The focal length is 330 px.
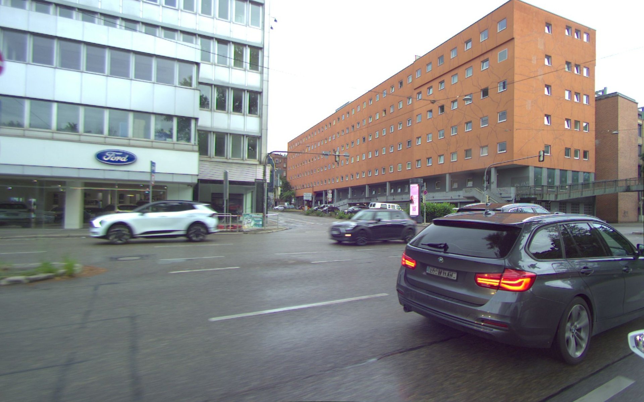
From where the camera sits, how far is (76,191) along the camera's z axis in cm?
2195

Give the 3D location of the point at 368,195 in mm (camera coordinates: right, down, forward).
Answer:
(9840, -1698, 73299)

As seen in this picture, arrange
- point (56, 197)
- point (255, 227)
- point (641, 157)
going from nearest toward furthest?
point (255, 227), point (56, 197), point (641, 157)

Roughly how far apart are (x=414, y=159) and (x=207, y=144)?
141 ft

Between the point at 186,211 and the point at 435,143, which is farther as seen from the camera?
the point at 435,143

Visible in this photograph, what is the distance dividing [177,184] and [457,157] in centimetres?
4104

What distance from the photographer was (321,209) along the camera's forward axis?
60187mm

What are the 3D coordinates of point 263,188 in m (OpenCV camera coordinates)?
(-4.88, -1.15, 26.56)

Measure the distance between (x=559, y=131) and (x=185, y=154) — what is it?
4945 centimetres

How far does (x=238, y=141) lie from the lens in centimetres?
2780

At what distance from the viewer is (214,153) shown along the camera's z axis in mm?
25656

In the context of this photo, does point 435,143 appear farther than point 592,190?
Yes

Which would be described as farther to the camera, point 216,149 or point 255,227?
point 216,149

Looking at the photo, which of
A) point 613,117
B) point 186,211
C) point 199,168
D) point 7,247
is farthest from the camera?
point 613,117

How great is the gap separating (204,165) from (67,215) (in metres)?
9.18

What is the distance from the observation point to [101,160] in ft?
63.5

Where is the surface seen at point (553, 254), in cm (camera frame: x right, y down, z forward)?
(245, 53, 354)

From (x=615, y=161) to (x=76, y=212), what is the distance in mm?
68773

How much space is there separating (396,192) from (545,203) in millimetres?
25153

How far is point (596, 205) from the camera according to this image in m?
52.9

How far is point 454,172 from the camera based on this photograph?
54.9 meters

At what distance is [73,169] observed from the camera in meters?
18.9

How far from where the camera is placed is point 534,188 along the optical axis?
44168 mm
